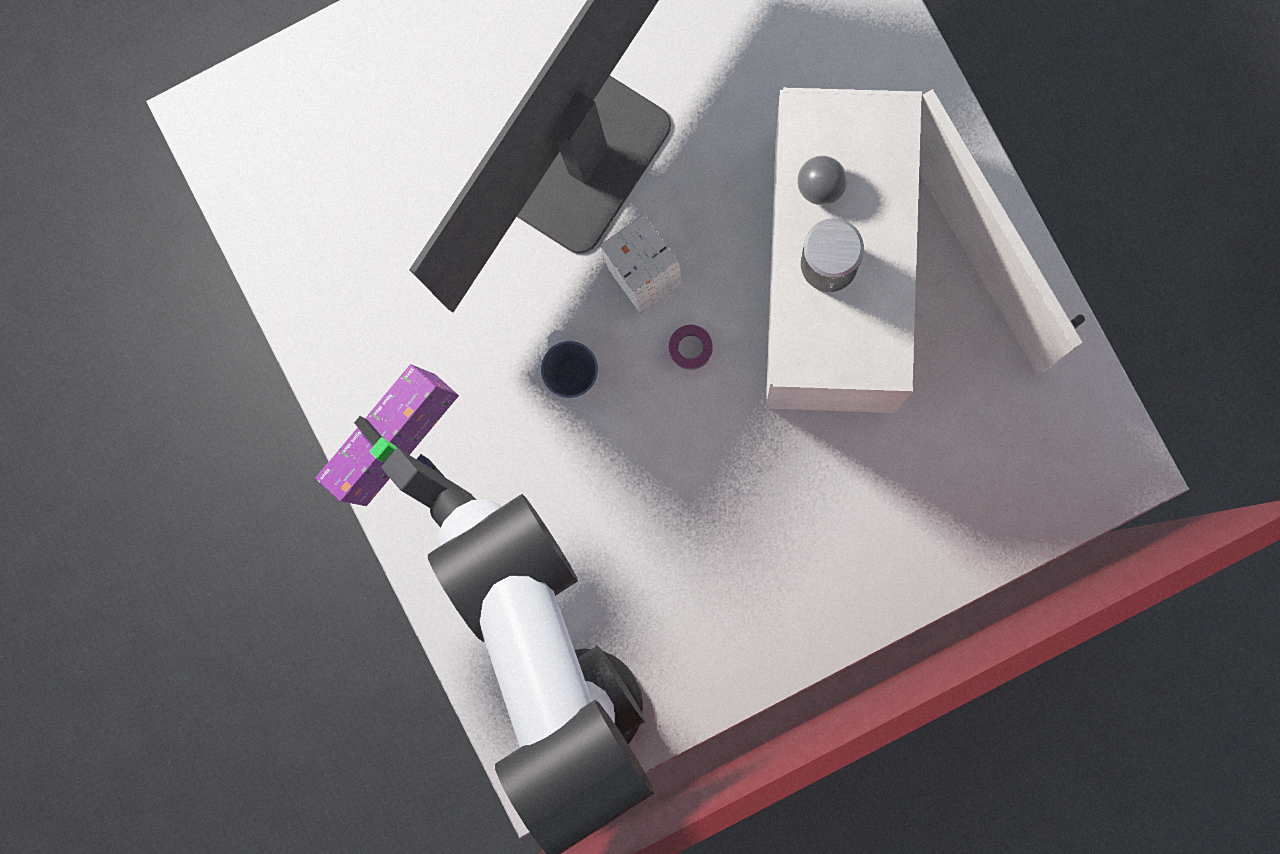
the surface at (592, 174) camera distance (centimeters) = 284
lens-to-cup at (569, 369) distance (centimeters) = 283
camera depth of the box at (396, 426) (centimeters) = 246
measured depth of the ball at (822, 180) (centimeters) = 248
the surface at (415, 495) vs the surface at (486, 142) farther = surface at (486, 142)
